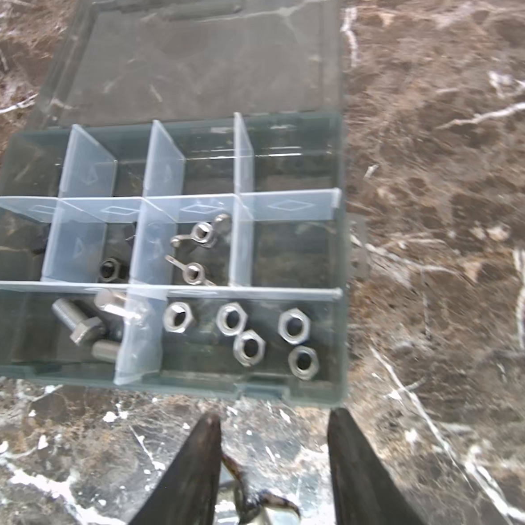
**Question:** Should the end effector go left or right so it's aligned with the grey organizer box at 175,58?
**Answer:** left

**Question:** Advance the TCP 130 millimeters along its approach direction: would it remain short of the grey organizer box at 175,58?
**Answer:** yes

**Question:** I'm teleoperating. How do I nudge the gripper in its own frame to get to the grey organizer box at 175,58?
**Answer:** 104 millimeters to the left, 119 millimeters up and 322 millimeters forward

